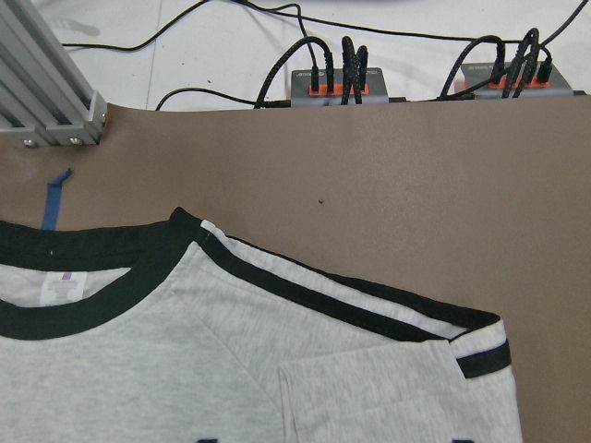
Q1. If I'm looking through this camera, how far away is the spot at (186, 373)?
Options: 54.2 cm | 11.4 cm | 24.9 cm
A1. 24.9 cm

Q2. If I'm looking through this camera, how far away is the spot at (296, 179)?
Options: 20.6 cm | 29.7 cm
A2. 29.7 cm

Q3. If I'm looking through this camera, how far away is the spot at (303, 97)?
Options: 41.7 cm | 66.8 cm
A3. 41.7 cm

